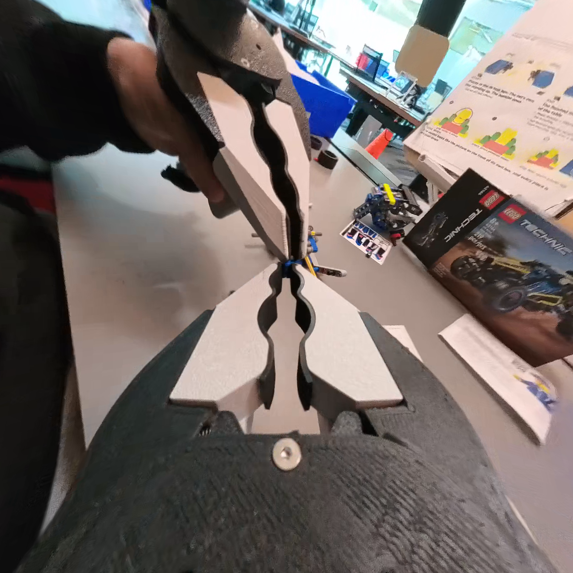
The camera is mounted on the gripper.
Order the part-built model seen at (386, 211) and the spot at (236, 161) by distance to the camera: which is closest?
Answer: spot at (236, 161)
How far is it from the part-built model seen at (386, 211) over to the set box seen at (502, 263)? I need it in inches. Digits only.
Answer: 7.0
Check whether the distance from the camera to the set box seen at (502, 263) exceeds 30 inches. Return a boolean.
Answer: false
From this vantage point, how far off is the spot at (133, 263)? I need it in inches. Digits only.
Answer: 8.1
Say which is more distant from the camera: the spot at (274, 3) or the spot at (340, 234).
Answer: spot at (274, 3)
Find the depth of the sticker sheet seen at (367, 240). I need it in inches. Digits only.
Answer: 15.5
Please give distance of the sticker sheet seen at (367, 240) from the spot at (133, 263). I need it in inches. Digits only.
Answer: 12.9
